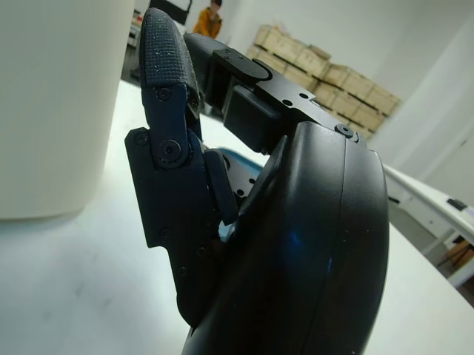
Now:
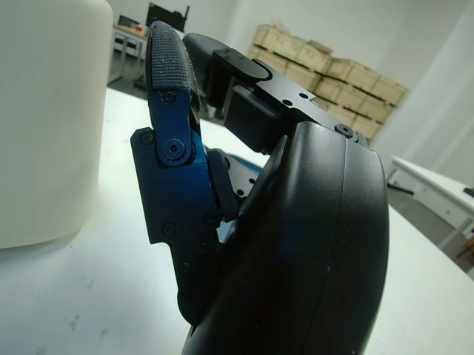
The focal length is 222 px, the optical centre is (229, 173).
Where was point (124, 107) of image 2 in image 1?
[124, 95]
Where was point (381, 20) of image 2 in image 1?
[380, 30]
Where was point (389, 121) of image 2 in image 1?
[381, 130]
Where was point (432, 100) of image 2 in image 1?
[424, 113]
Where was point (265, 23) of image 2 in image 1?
[267, 23]
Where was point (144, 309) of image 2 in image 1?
[146, 285]
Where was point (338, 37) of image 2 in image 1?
[338, 44]
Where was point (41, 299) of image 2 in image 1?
[46, 270]
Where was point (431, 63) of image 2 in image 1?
[425, 77]
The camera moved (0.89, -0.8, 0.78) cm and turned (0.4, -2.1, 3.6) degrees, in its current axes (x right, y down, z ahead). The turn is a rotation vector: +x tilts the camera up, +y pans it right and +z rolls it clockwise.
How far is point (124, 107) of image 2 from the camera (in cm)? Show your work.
Match in image 1: (124, 95)
Lens distortion: small
Without the rotation = (124, 95) rotated by (-0.4, 2.1, -3.6) degrees = (129, 104)
Shift in x = 129 - 124 = 5 px, too small to triangulate
Depth ≈ 44.6 cm
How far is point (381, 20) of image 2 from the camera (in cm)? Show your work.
Match in image 1: (380, 30)
Lens distortion: small
Without the rotation = (380, 30) rotated by (-0.4, 2.1, -3.6) degrees = (382, 19)
Shift in x = 382 - 381 = 1 px, too small to triangulate
Depth ≈ 266.7 cm
